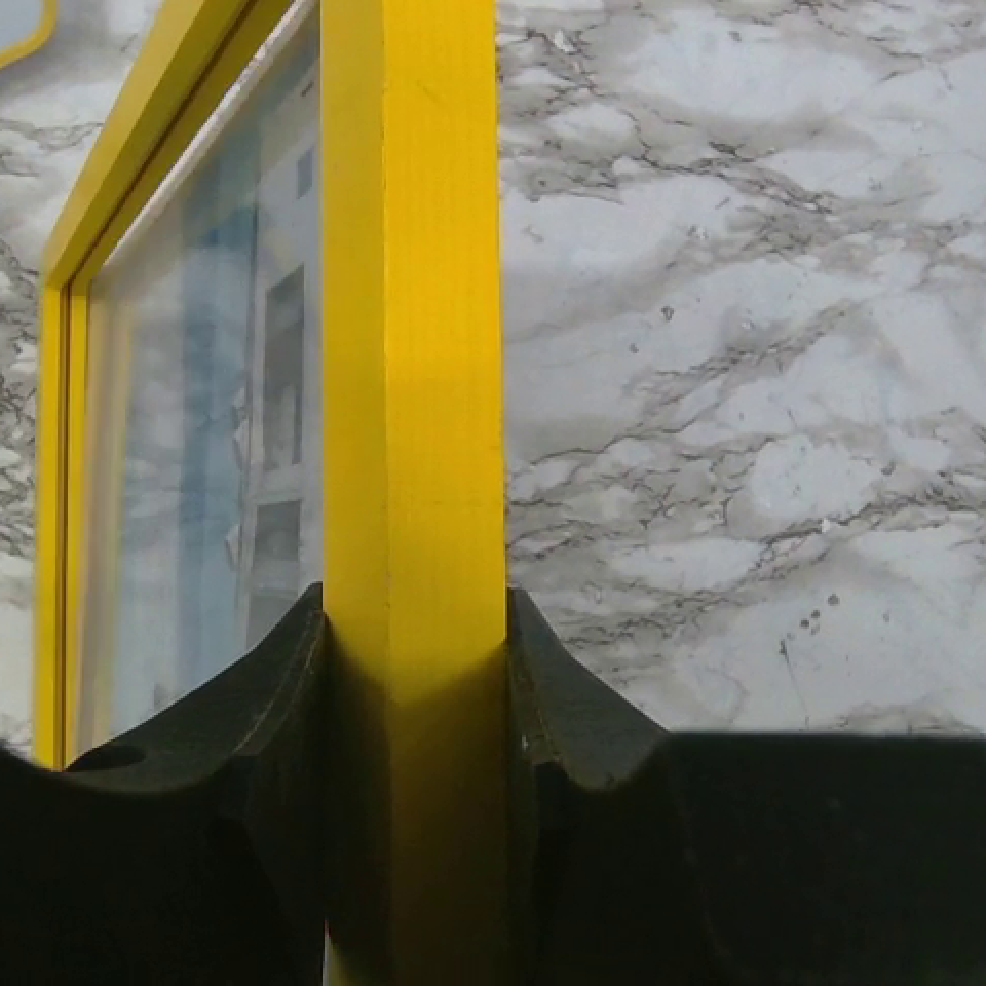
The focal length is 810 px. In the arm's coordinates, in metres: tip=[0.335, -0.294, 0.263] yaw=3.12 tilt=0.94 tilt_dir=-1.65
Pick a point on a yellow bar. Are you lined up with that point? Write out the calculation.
Yellow bar: pixel (409, 206)
Going straight down, the gripper lands at: (424, 604)
Offset right in the image ~ -0.003 m
Offset up in the image ~ 0.059 m
Image right, in the arm's axes = (cos(yaw), sin(yaw)) = (cos(3.12), sin(3.12)) = (-1.000, 0.022)
Image up, in the arm's axes = (-sin(yaw), cos(yaw)) = (-0.022, -1.000)
Move = offset right * image right + offset up * image up = -0.003 * (-1.000, 0.022) + 0.059 * (-0.022, -1.000) = (0.002, -0.059) m
New position = tip + move = (0.335, -0.294) + (0.002, -0.059) = (0.337, -0.353) m
Distance to move = sqrt(0.002**2 + (-0.059)**2) = 0.059 m
Lined up (within 0.02 m)? 0.059 >= 0.02, so no
